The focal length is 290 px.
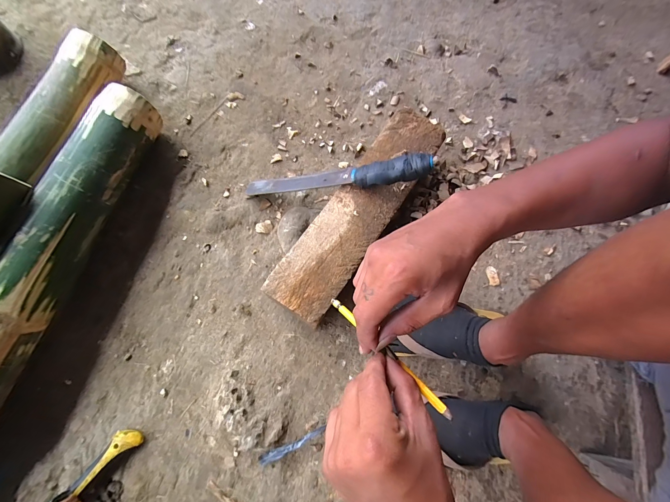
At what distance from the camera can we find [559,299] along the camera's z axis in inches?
10.38

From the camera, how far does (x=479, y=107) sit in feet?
2.232

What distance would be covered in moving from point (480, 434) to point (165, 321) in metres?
0.558

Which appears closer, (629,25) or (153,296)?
(153,296)

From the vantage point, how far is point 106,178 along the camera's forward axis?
516 mm

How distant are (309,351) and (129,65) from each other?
788 mm

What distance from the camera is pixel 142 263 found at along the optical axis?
57.4 centimetres

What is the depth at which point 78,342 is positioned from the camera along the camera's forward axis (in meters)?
0.529

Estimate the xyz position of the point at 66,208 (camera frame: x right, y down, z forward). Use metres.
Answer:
(-0.443, -0.071, 0.477)

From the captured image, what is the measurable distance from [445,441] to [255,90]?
79.1 centimetres

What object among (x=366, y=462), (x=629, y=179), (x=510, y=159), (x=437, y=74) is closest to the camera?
(x=366, y=462)

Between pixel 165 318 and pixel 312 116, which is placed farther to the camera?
pixel 312 116

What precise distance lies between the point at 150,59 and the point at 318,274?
0.699 meters

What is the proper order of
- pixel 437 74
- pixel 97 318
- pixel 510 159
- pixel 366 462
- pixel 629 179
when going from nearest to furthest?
pixel 366 462, pixel 629 179, pixel 97 318, pixel 510 159, pixel 437 74

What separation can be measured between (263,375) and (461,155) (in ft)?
1.995

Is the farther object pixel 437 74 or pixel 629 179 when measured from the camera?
pixel 437 74

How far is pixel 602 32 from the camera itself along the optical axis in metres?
0.748

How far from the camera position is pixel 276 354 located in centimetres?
51.5

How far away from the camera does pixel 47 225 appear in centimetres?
46.2

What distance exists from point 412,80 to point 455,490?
0.831 m

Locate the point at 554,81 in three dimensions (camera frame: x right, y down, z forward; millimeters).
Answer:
(528, -409, 693)

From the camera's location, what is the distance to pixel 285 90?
26.96 inches

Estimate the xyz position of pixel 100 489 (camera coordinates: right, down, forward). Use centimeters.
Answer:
(-38.0, 38.7, 46.7)
